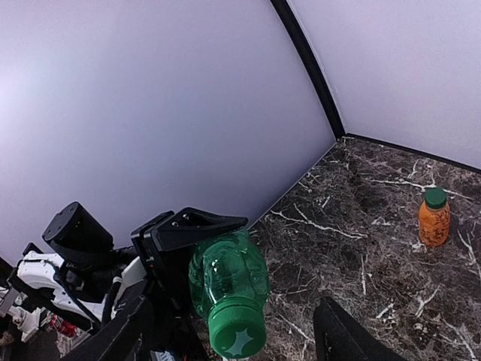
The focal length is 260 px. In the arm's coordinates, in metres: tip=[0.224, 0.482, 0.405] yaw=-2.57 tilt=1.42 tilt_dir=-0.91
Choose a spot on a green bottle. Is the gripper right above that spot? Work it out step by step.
Green bottle: at (228, 270)
Spot straight below the gripper: (270, 336)
Error right in the image: about -0.023 m
Error up in the image: about 0.049 m
Image right, in the arm's axes = (cos(yaw), sin(yaw)) = (cos(-2.57), sin(-2.57)) = (-0.841, -0.541)
Image up, in the arm's axes = (-sin(yaw), cos(yaw)) = (0.541, -0.841)
Move = error right * image right + error up * image up = -0.023 * (-0.841, -0.541) + 0.049 * (0.541, -0.841) = (0.046, -0.029) m
New position = tip + move = (0.224, 0.482) + (0.046, -0.029) = (0.270, 0.453) m
Distance to move = sqrt(0.046^2 + (-0.029)^2) = 0.054 m
Lined up (within 0.02 m)? 0.054 >= 0.02, so no
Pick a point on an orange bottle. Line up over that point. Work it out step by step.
Orange bottle: at (434, 217)
Spot straight below the gripper: (270, 336)
Error right in the image: about 0.220 m
Error up in the image: about 0.198 m
Image right, in the arm's axes = (cos(yaw), sin(yaw)) = (cos(-2.57), sin(-2.57)) = (-0.841, -0.541)
Image up, in the arm's axes = (-sin(yaw), cos(yaw)) = (0.541, -0.841)
Move = error right * image right + error up * image up = 0.220 * (-0.841, -0.541) + 0.198 * (0.541, -0.841) = (-0.078, -0.286) m
New position = tip + move = (0.224, 0.482) + (-0.078, -0.286) = (0.146, 0.196) m
Distance to move = sqrt((-0.078)^2 + (-0.286)^2) = 0.296 m
Lined up before the move (within 0.02 m)? 0.296 >= 0.02, so no
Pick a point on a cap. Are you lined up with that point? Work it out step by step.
Cap: at (236, 319)
Spot straight below the gripper: (270, 336)
Error right in the image: about -0.012 m
Error up in the image: about 0.008 m
Image right, in the arm's axes = (cos(yaw), sin(yaw)) = (cos(-2.57), sin(-2.57)) = (-0.841, -0.541)
Image up, in the arm's axes = (-sin(yaw), cos(yaw)) = (0.541, -0.841)
Move = error right * image right + error up * image up = -0.012 * (-0.841, -0.541) + 0.008 * (0.541, -0.841) = (0.014, 0.000) m
New position = tip + move = (0.224, 0.482) + (0.014, 0.000) = (0.238, 0.482) m
Distance to move = sqrt(0.014^2 + 0.000^2) = 0.014 m
Lined up (within 0.02 m)? 0.014 < 0.02, so yes
